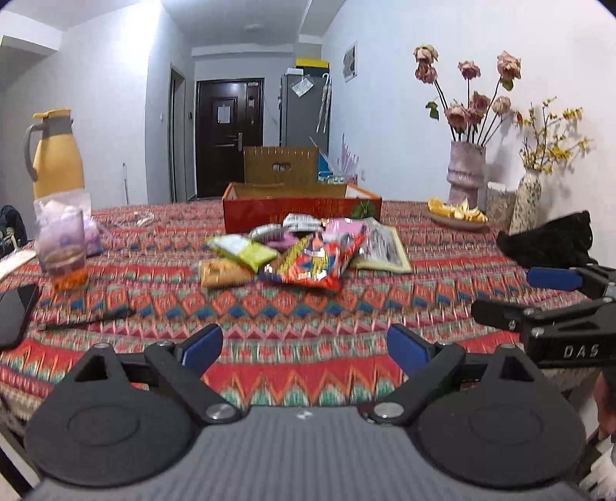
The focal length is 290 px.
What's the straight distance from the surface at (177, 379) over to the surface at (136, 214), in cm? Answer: It's about 77.0 centimeters.
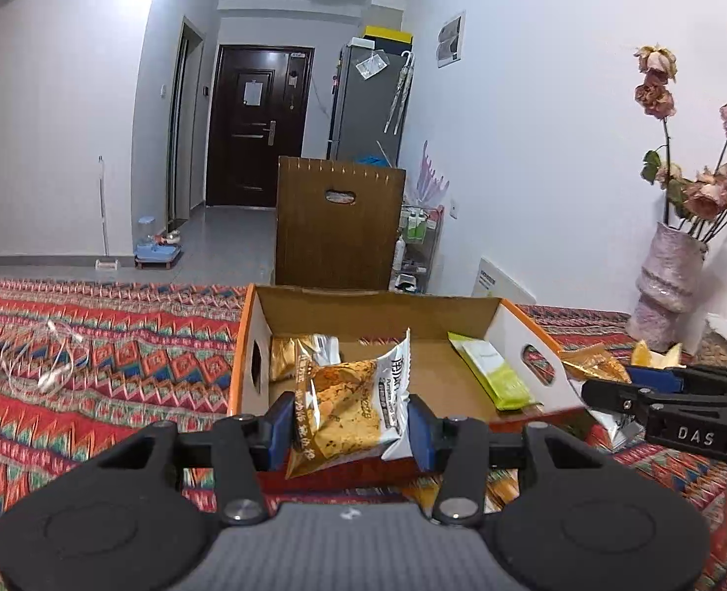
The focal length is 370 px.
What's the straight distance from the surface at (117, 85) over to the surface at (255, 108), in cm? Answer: It's about 233.6 centimeters.
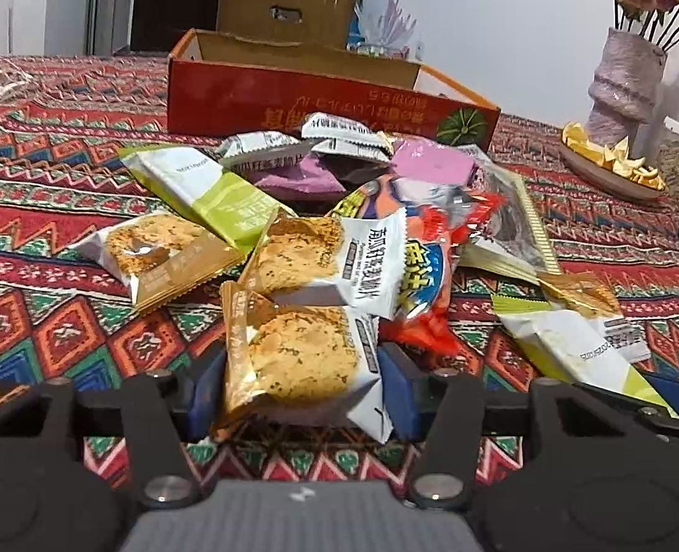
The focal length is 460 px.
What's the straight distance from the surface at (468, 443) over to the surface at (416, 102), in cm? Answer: It's about 38.7 centimeters.
